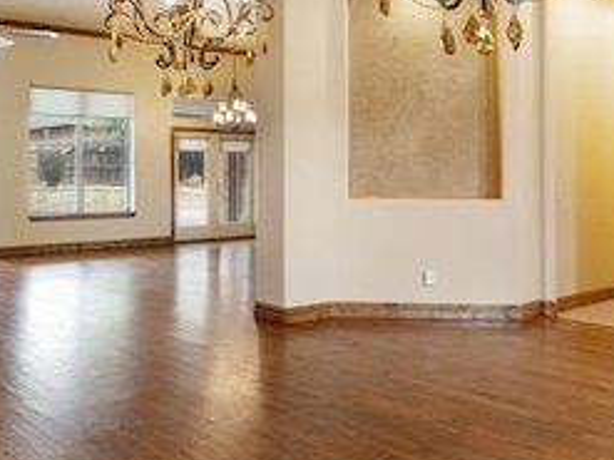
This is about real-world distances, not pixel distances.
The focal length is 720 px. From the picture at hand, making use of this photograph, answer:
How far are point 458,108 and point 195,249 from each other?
247 inches

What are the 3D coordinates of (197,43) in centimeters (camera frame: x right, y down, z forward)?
(-72, -124, 464)

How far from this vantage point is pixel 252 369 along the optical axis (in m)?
4.87

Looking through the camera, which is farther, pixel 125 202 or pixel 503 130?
pixel 125 202

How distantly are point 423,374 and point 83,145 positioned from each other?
330 inches

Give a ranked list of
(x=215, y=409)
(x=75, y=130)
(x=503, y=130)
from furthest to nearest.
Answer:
(x=75, y=130)
(x=503, y=130)
(x=215, y=409)

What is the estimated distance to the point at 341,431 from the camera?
3.78m

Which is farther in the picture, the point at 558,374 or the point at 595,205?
the point at 595,205

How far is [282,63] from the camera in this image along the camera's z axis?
19.9ft

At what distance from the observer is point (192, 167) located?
1285 centimetres

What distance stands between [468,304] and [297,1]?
9.89 feet

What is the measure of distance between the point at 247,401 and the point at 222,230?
911cm

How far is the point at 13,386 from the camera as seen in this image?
176 inches

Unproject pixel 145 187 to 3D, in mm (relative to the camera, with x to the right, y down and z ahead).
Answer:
(-2724, -745, 12057)

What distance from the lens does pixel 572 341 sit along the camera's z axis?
5670 mm

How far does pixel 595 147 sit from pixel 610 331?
198 centimetres

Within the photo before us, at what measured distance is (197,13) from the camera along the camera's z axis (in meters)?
4.16

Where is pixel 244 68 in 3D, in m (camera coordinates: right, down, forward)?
(-1.18, -3.07, 13.31)

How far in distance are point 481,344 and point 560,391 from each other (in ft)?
3.76

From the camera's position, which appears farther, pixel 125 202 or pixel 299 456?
pixel 125 202

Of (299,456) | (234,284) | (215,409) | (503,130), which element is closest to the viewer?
(299,456)

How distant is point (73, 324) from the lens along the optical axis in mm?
6194

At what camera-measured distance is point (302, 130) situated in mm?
6172
